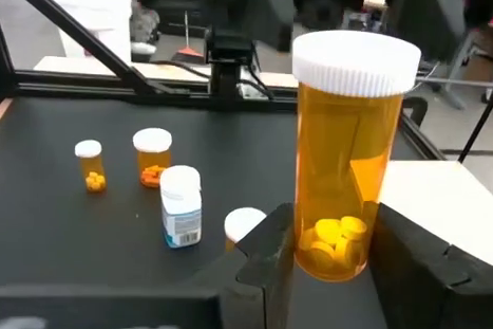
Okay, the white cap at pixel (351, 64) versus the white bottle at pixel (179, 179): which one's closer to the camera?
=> The white cap is nearer.
